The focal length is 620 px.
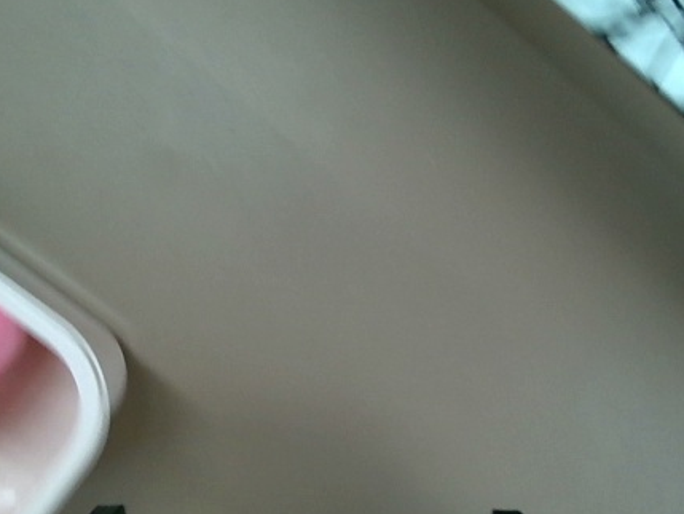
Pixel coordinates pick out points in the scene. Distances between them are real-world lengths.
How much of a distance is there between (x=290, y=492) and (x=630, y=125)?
419 millimetres

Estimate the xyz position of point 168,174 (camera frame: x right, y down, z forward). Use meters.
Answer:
(-0.139, -0.065, 0.503)

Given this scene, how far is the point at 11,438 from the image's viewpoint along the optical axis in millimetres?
486

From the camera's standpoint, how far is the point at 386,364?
0.508m

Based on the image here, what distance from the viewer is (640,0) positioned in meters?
0.457

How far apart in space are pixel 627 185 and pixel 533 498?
10.95 inches

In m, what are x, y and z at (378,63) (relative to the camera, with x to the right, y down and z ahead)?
(0.030, -0.157, 0.513)

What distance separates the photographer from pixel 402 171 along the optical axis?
0.512 metres

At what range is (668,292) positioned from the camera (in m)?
0.520

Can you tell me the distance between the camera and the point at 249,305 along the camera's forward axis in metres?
0.503

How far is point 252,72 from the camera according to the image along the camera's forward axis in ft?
1.668

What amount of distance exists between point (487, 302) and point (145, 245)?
283 millimetres

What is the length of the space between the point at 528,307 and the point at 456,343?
0.068 metres

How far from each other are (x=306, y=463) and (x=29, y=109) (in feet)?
1.182

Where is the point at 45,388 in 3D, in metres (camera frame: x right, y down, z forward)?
(-0.236, 0.105, 0.488)

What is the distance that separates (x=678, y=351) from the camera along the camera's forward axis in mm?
519

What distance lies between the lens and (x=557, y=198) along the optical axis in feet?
1.697

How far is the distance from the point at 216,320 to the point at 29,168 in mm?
189
